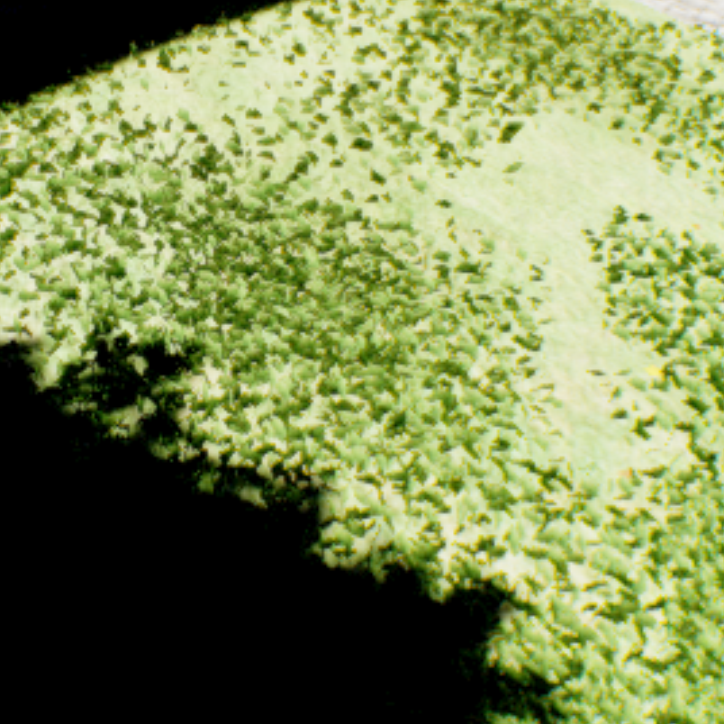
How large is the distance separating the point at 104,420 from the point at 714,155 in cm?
585

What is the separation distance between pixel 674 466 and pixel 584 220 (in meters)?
2.14

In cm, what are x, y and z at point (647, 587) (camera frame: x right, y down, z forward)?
(123, 98, 450)

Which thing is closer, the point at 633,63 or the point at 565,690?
the point at 565,690

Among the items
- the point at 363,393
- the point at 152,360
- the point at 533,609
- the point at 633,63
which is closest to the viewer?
the point at 533,609

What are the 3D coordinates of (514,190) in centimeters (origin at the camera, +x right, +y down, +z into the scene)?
(106, -129, 659)

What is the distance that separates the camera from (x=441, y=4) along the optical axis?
8745 mm

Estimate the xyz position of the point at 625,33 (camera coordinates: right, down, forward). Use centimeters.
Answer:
(262, -343, 936)

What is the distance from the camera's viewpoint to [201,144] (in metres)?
5.89

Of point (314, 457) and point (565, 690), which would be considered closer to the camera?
point (565, 690)

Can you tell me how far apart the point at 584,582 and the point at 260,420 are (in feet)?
5.37

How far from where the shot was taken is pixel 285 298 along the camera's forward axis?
197 inches

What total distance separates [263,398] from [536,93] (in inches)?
180

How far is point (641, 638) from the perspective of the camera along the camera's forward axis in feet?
14.0

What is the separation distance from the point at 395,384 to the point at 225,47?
3575 mm

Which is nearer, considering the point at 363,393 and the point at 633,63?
the point at 363,393

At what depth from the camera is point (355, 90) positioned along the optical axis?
682cm

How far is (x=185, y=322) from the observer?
4747mm

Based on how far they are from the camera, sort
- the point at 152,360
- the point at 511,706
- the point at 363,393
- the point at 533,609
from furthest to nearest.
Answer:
the point at 363,393 → the point at 152,360 → the point at 533,609 → the point at 511,706

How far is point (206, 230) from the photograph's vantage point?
5181 mm

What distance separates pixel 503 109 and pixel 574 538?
4054mm

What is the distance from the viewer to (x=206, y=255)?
5.10 metres

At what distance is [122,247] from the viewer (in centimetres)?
498
